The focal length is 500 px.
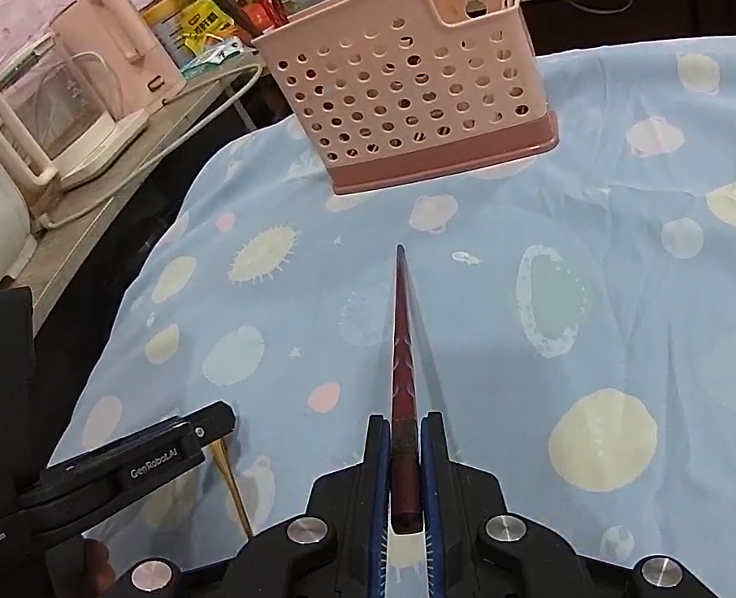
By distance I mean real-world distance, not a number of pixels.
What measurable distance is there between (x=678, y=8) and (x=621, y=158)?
514 mm

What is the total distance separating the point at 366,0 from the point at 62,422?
75.1cm

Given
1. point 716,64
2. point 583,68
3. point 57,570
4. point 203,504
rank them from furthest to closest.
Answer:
point 583,68
point 716,64
point 203,504
point 57,570

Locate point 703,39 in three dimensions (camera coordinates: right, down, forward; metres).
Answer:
(0.329, -0.265, 0.372)

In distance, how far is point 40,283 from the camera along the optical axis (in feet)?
1.462

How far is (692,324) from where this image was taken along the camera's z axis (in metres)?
0.196

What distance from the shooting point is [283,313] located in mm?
330

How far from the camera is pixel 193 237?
0.460m

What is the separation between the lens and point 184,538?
24.3 cm

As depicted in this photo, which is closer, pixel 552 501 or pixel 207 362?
pixel 552 501

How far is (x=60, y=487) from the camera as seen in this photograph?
0.150 m

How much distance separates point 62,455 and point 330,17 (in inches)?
15.00

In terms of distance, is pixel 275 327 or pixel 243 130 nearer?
pixel 275 327

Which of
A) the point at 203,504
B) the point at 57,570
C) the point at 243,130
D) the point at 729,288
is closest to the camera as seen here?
the point at 57,570

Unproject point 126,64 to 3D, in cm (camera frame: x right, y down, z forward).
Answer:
(-37.6, -35.7, 65.0)

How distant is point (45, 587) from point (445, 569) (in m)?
0.172

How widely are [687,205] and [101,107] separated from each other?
2.500 feet

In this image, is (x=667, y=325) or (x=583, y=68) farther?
(x=583, y=68)

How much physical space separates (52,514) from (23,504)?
0.038 ft

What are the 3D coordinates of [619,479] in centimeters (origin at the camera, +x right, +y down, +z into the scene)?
(9.8, 7.1, 17.1)

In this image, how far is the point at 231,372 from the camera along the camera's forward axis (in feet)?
1.032

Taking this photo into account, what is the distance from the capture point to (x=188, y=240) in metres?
0.463

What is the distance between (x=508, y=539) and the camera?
6.8cm
